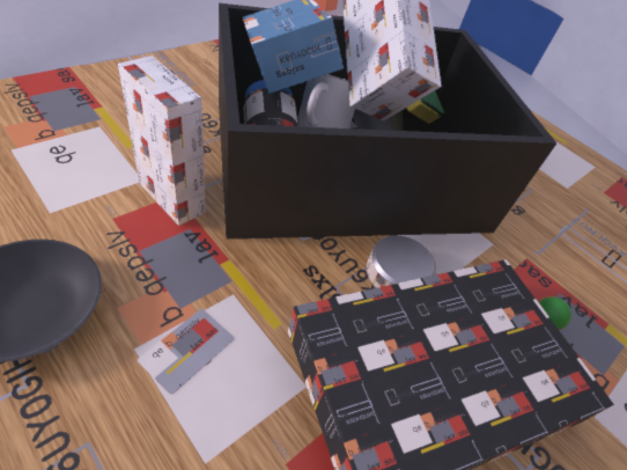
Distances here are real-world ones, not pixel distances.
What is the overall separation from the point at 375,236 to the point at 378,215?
0.042m

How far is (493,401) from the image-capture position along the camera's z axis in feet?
1.386

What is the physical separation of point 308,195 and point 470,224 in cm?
25.9

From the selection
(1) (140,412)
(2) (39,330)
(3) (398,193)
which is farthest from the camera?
(3) (398,193)

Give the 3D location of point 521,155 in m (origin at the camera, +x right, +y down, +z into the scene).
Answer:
(0.261, -0.099, 0.544)

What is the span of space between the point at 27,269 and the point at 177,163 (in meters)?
0.199

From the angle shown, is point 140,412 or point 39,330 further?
point 39,330

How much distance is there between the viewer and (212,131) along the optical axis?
714 mm

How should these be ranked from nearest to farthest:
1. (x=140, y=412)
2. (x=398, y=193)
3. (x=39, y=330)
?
(x=140, y=412) < (x=39, y=330) < (x=398, y=193)

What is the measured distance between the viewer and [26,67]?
2.249 meters

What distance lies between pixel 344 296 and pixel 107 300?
262 millimetres

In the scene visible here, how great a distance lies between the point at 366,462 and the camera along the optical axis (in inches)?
14.48

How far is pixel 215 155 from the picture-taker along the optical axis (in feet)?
2.219

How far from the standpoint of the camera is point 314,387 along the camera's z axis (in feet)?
1.424

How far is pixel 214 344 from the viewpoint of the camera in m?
0.475

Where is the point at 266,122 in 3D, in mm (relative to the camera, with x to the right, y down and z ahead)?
(-59, -143, 557)

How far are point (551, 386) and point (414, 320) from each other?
5.98 inches

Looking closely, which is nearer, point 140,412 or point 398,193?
point 140,412

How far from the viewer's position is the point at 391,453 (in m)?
0.376

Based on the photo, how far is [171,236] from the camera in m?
0.561

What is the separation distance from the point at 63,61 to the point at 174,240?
7.525ft

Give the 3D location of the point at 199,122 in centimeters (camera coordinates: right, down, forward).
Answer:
(-12.5, -12.4, 48.6)
